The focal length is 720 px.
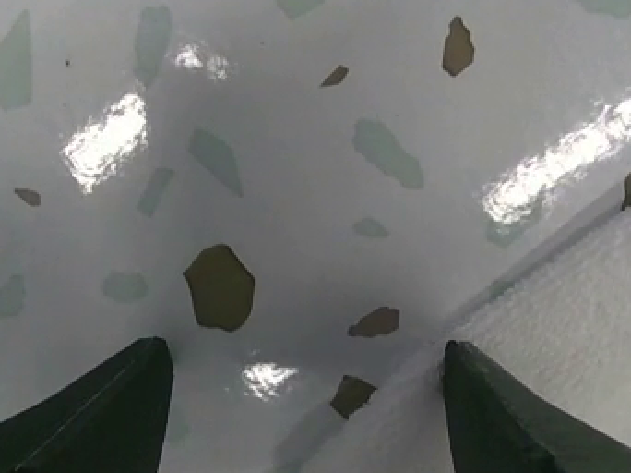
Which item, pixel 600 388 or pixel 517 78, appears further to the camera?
pixel 600 388

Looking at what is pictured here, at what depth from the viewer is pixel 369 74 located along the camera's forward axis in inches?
5.31

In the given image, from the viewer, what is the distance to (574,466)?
3.18 inches

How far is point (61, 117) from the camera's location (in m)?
0.138

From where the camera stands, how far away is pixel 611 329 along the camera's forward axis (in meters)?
0.152

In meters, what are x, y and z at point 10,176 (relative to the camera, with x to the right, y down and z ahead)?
(-0.059, -0.012, 0.142)

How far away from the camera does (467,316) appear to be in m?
0.151

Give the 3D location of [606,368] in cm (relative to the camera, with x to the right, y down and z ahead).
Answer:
(6.4, 2.9, 15.5)

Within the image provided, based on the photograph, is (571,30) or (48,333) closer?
(571,30)

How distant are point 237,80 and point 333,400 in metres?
0.071

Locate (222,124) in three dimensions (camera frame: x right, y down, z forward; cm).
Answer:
(-1.8, -2.1, 13.8)

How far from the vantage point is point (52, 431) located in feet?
0.312

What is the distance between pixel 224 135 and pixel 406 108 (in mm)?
35

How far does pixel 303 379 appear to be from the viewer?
0.512 feet

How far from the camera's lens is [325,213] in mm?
144

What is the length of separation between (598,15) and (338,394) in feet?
0.305

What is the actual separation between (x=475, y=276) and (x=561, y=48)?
0.048 m

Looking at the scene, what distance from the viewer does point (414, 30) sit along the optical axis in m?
0.132

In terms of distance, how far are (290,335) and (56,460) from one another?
0.070 m

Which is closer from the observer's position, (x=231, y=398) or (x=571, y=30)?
(x=571, y=30)
